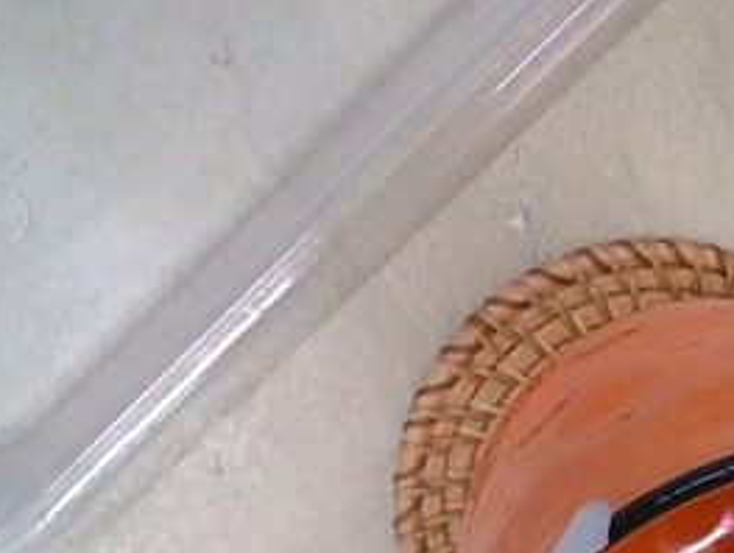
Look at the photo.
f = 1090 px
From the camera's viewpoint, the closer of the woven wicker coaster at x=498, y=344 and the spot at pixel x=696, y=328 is the spot at pixel x=696, y=328.
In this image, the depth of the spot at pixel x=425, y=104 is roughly 215 mm.
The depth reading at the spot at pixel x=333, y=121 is 216 mm.
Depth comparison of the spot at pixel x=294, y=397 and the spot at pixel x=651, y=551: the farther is the spot at pixel x=294, y=397.
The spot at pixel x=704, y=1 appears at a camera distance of 210 mm.
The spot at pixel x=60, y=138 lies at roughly 219 mm from the camera.
